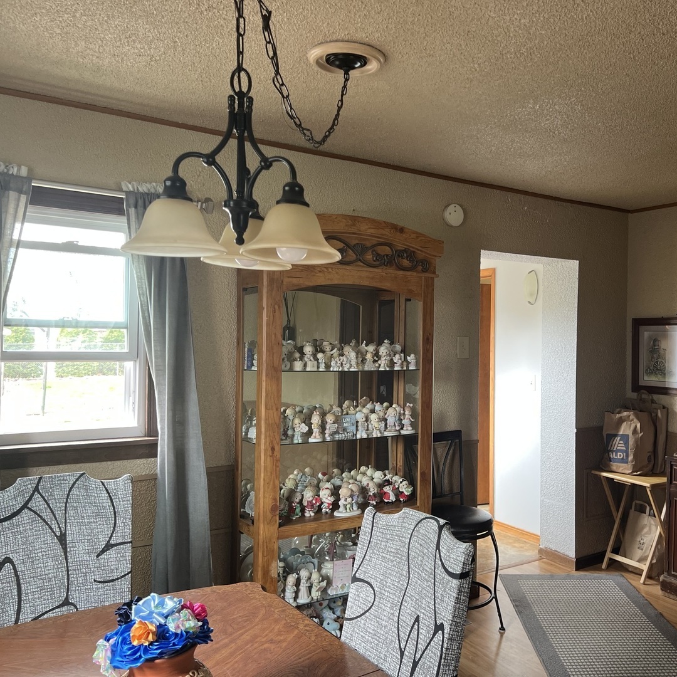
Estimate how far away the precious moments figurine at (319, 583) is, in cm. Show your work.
Edges: (316, 570), (316, 600)
Real size ≈ 13.8 cm
Size in the image = 600 − 570 = 30 px
Focal length ≈ 680 px
Distance = focal length × real size / size in the image = 680 × 13.8 / 30 = 312.8 cm
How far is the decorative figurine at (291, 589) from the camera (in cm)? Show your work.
Edges: (293, 573), (291, 605)
Real size ≈ 14.3 cm
Size in the image = √((293 − 291)² + (605 − 573)²) = 32 px
Distance = focal length × real size / size in the image = 680 × 14.3 / 32 = 303.9 cm
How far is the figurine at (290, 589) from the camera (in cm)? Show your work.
Edges: (293, 573), (292, 605)
Real size ≈ 14.4 cm
Size in the image = √((293 − 292)² + (605 − 573)²) = 32 px
Distance = focal length × real size / size in the image = 680 × 14.4 / 32 = 306.0 cm
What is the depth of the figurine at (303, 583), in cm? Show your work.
Edges: (304, 567), (304, 604)
Real size ≈ 16.3 cm
Size in the image = 604 − 567 = 37 px
Distance = focal length × real size / size in the image = 680 × 16.3 / 37 = 299.6 cm
